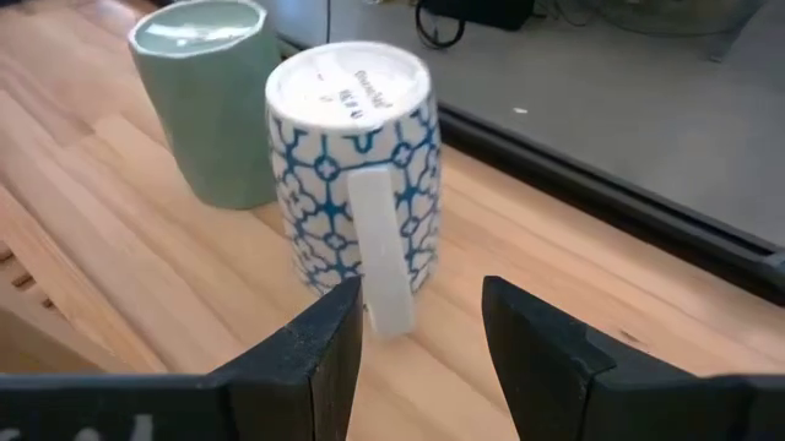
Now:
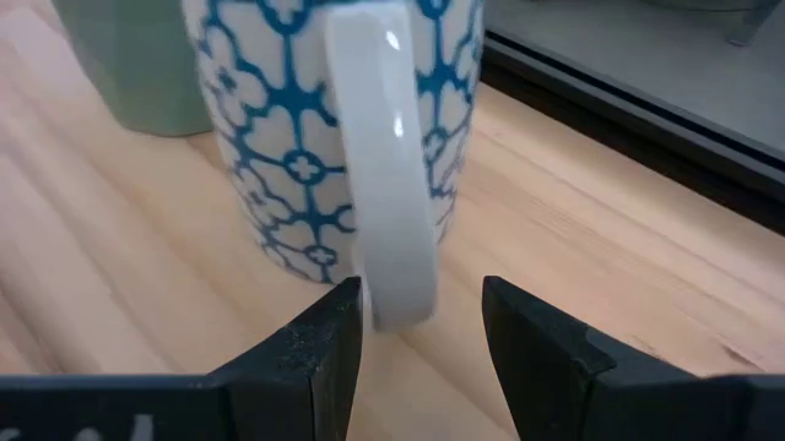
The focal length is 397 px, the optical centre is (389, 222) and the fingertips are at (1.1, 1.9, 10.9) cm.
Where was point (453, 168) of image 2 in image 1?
[427, 236]
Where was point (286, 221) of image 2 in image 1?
[323, 269]
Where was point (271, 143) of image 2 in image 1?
[317, 228]
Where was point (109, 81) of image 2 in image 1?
[199, 179]
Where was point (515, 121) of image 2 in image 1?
[493, 186]
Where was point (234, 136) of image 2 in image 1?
[295, 222]
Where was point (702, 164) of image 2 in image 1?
[625, 211]
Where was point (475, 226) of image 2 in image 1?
[459, 262]
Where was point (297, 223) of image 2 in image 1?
[330, 271]
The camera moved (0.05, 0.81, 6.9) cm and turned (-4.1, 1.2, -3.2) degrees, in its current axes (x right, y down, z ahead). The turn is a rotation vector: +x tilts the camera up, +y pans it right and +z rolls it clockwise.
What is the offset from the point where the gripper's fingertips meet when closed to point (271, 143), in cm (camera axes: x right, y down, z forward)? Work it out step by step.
Match in image 1: (317, 228)
Lens distortion: small
Without the rotation = (317, 228) rotated by (4.1, -1.2, 3.2) degrees = (309, 195)
Shift in y = 195 − 143 = 52 px
Pixels from centre = 195 − 222 = -27 px
Depth = (focal length × move down − pixels from centre × move ahead) ÷ shift = (397 × 0.81 − (-27) × 6.9) ÷ 52 = (321.57 − (-186.3)) ÷ 52 = 507.87 ÷ 52 = 9.8 cm
Right of the camera = (x − centre x) × depth ÷ focal length = (271 − 389) × 9.8 ÷ 397 = -2.9 cm
Down from the camera = (y − centre y) × depth ÷ focal length = (143 − 222) × 9.8 ÷ 397 = -2.0 cm
Offset = (right, down, depth) − fingertips = (-2.9, -2.0, 9.8) − (1.1, 1.9, 10.9) = (-4.0, -3.9, -1.1) cm
Would the fingertips close on that exact spot? no
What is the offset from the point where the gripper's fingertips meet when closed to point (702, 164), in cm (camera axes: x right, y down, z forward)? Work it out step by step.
Match in image 1: (625, 211)
Lens distortion: small
Without the rotation = (625, 211) rotated by (4.1, -1.2, 3.2) degrees = (616, 196)
Shift in x = 616 − 702 = -86 px
Pixels from centre = 616 − 389 = 227 px
Depth = (focal length × move right − pixels from centre × move ahead) ÷ shift = (397 × 0.05 − 227 × 6.9) ÷ (-86) = (19.85 − 1566.3) ÷ (-86) = -1546.45 ÷ (-86) = 18.0 cm
Right of the camera ≈ 14.4 cm
Down from the camera ≈ -2.7 cm
Offset = (right, down, depth) − fingertips = (14.4, -2.7, 18.0) − (1.1, 1.9, 10.9) = (13.3, -4.6, 7.1) cm
Would the fingertips close on that exact spot? no
